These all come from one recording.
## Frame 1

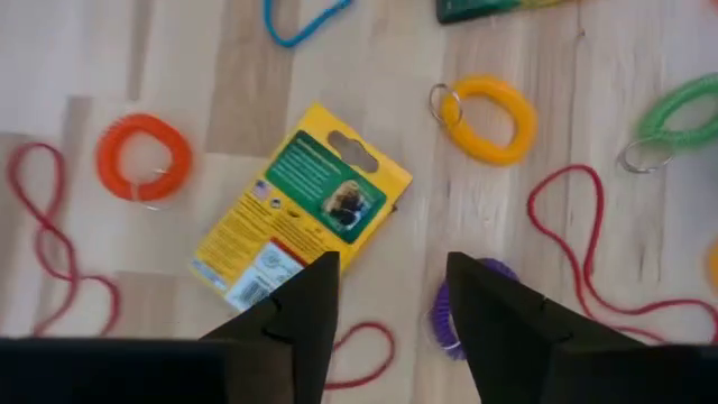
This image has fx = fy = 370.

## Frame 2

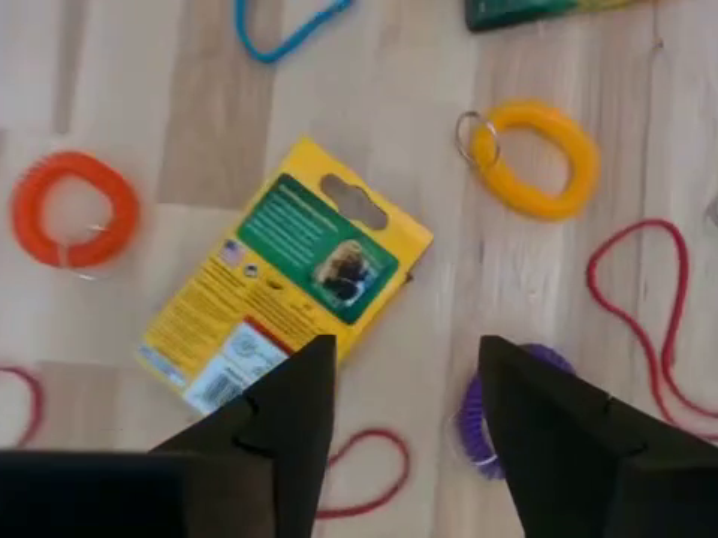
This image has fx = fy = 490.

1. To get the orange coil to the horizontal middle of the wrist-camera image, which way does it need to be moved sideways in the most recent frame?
right
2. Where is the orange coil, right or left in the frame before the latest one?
left
